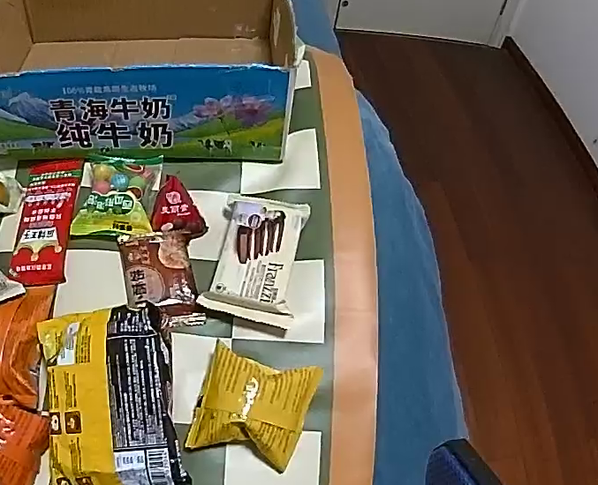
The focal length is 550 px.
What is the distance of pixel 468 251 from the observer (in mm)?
1555

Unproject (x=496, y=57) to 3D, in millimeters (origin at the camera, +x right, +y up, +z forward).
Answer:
(901, 817, 2224)

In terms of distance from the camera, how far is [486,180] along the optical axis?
174.5cm

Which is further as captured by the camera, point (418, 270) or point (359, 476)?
point (418, 270)

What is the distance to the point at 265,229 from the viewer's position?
470 millimetres

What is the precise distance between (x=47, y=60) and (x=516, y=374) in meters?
1.30

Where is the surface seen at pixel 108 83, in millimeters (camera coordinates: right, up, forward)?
(-156, 137, 427)

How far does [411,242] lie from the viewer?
49.0 centimetres

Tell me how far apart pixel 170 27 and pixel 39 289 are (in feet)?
1.24

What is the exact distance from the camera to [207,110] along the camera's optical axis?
46.3 cm

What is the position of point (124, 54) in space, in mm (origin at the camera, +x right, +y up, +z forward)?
(-203, 232, 610)

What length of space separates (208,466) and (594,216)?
1.82m

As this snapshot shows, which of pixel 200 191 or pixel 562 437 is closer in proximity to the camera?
pixel 200 191

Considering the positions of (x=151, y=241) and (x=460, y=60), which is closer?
(x=151, y=241)

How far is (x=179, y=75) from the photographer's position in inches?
17.00

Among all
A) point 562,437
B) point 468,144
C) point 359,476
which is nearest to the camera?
point 359,476

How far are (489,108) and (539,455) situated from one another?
1.28 metres

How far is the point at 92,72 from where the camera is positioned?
0.42 m

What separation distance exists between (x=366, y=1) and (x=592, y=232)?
1208 millimetres

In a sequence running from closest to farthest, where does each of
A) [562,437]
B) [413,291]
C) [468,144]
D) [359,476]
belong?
[359,476]
[413,291]
[562,437]
[468,144]

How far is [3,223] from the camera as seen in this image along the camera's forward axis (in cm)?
44.8

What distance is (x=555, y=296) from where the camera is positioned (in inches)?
59.87

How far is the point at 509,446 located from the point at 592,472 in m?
0.29
